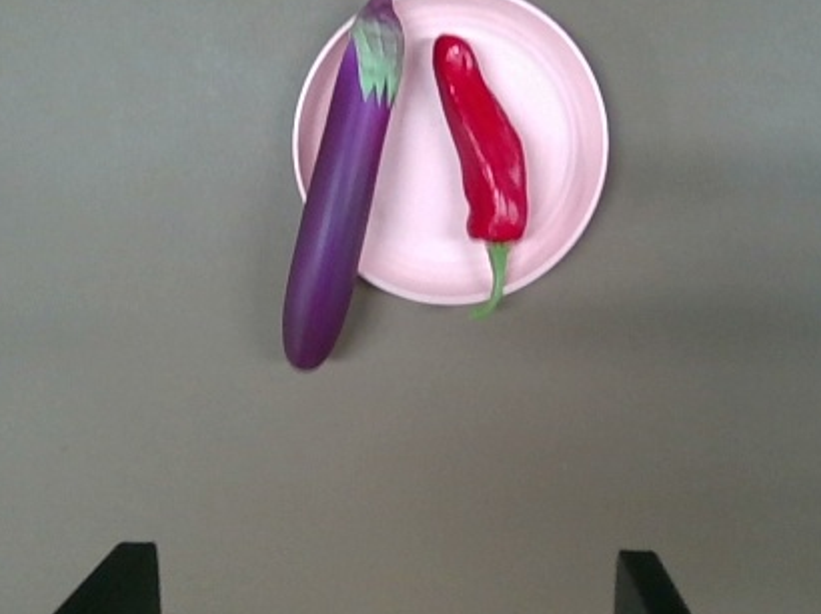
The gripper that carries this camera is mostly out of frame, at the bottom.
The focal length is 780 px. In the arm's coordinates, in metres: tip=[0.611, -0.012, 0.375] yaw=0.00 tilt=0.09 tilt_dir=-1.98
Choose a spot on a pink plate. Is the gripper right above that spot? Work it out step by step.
Pink plate: at (563, 117)
Going straight down, the gripper lands at: (441, 305)
Gap right in the image ≈ 0.080 m
Gap up in the image ≈ 0.120 m
Image right, in the arm's axes = (cos(yaw), sin(yaw)) = (cos(0.00), sin(0.00)) = (1.000, 0.000)
Image up, in the arm's axes = (-sin(yaw), cos(yaw)) = (0.000, 1.000)
Move = gap right × image right + gap up × image up = 0.080 × (1.000, 0.000) + 0.120 × (0.000, 1.000) = (0.080, 0.120) m
Target = tip + move = (0.611, -0.012) + (0.080, 0.120) = (0.691, 0.108) m
Length of the move = √(0.080² + 0.120²) = 0.144 m
Lined up (within 0.02 m)? 0.144 ≥ 0.02, so no
